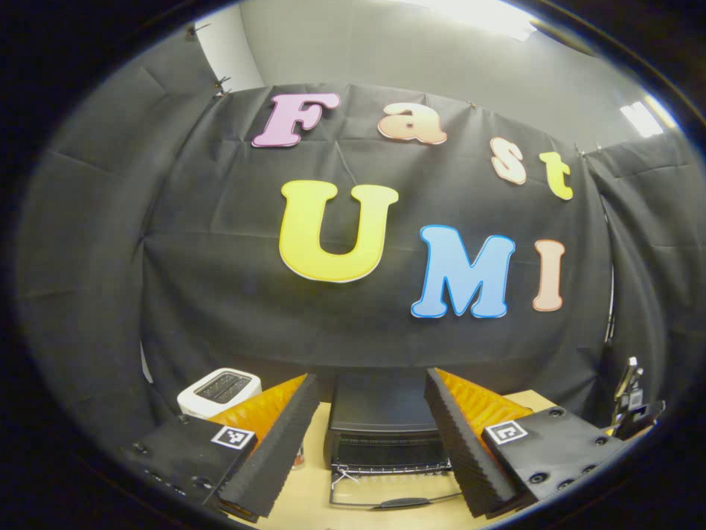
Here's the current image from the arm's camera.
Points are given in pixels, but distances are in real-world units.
**Work out how far the point at <518, 324> is from the point at <338, 192>. Tell me briefly.**
Approximately 806 mm.

**Distance from the point at <407, 100> to the point at <391, 232>? Tell me briefly.**
621 mm or so.

**Quick one: depth of the point at <210, 188>? Answer in a sentence.**
It's roughly 678 mm from the lens.

**what is distance of the point at <230, 356> to the camera
Answer in a sentence.**
I'd say 667 mm.

**How far off is the point at <391, 232> from whoever took this picture? Tell me briefly.**
695 mm from the camera.

